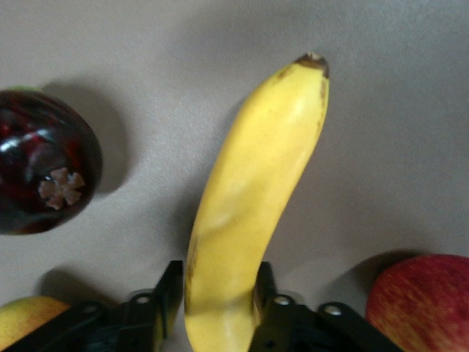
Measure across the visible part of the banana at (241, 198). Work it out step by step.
Real size ≈ 3.5 cm
Endpoints: (206, 186), (282, 212)
Apparent size = √((282 − 206)² + (212 − 186)²) = 80 px
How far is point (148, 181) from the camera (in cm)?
15.2
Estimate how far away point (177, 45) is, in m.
0.132
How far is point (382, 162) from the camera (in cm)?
14.3
